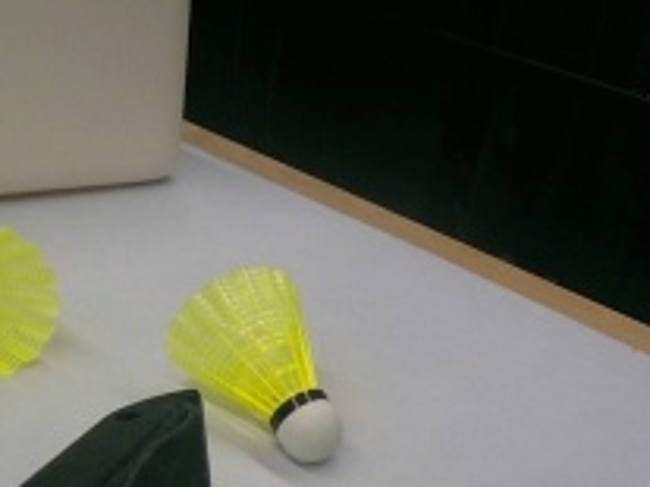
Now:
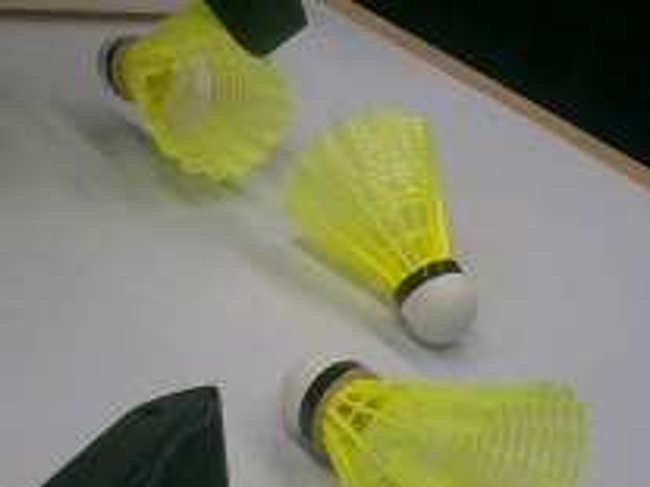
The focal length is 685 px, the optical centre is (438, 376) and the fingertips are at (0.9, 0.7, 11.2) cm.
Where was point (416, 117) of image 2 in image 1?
[278, 272]
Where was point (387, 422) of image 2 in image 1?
out of view
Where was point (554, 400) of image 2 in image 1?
out of view
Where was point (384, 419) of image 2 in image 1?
out of view
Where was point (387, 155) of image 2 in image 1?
[253, 307]
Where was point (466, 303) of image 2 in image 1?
[332, 424]
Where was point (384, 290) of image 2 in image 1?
[262, 419]
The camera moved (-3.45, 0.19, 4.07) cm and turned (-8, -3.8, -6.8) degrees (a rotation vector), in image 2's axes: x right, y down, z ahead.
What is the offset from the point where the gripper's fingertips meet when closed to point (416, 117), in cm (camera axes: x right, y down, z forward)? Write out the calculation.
Match in image 1: (278, 272)
Lens distortion: small
With the camera's turn undone = (278, 272) rotated by (8, 3.8, 6.8) degrees = (340, 157)
Disparity in x = 340 - 416 = -76 px
Pixels from centre = 340 - 438 = -98 px
Depth = (focal length * move right - pixels from centre * move ahead) / disparity = (685 * (-3.45) - (-98) * 4.07) / (-76) = (-2363.25 - (-398.86)) / (-76) = -1964.39 / (-76) = 25.8 cm
Right of the camera = (x - centre x) * depth / focal length = (416 - 438) * 25.8 / 685 = -0.8 cm
Down from the camera = (y - centre y) * depth / focal length = (117 - 376) * 25.8 / 685 = -9.8 cm
Offset = (right, down, depth) - fingertips = (-0.8, -9.8, 25.8) - (0.9, 0.7, 11.2) = (-1.7, -10.5, 14.6) cm
Between the fingers? no
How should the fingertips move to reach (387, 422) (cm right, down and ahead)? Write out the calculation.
Match in image 1: out of view, so can't triangulate
Depth by eye: about 15.7 cm
Right of the camera = (x - centre x) * depth / focal length = (387 - 438) * 15.7 / 685 = -1.2 cm
Down from the camera = (y - centre y) * depth / focal length = (422 - 376) * 15.7 / 685 = 1.1 cm
Offset = (right, down, depth) - fingertips = (-1.2, 1.1, 15.7) - (0.9, 0.7, 11.2) = (-2.1, 0.4, 4.5) cm
Between the fingers? no
